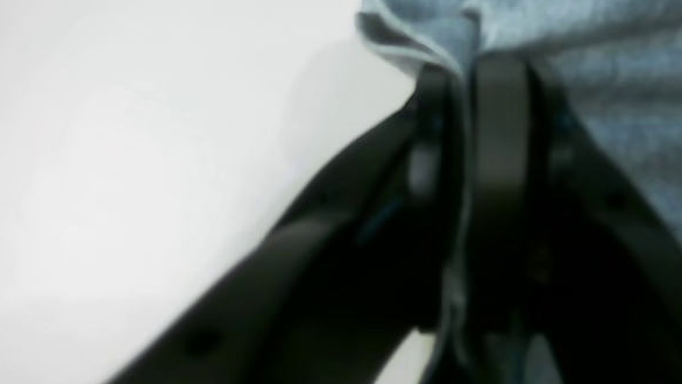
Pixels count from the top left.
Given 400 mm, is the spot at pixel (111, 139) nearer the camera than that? yes
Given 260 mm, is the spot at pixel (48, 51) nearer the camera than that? yes
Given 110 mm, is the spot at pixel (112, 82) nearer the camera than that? no
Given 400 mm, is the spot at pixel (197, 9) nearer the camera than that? yes
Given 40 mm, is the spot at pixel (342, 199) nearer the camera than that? no
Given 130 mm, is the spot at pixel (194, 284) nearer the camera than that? no
